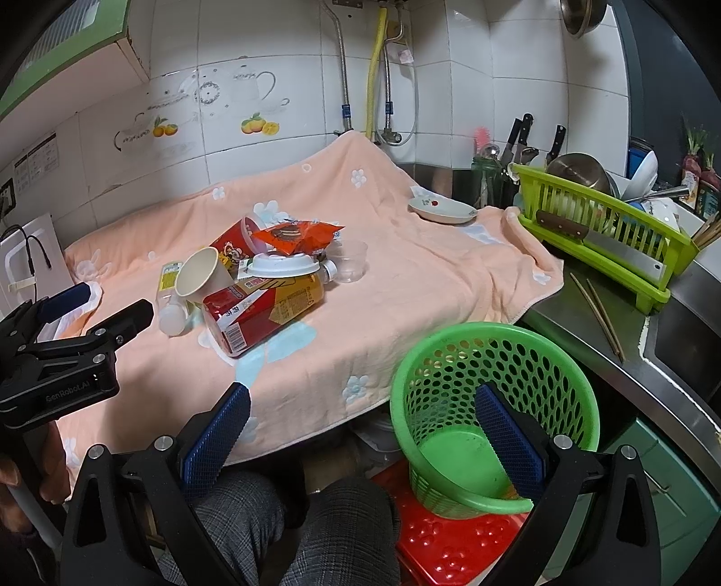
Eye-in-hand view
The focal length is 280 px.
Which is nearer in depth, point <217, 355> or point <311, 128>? point <217, 355>
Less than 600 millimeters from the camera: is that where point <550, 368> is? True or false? true
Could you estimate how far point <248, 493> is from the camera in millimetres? 300 millimeters
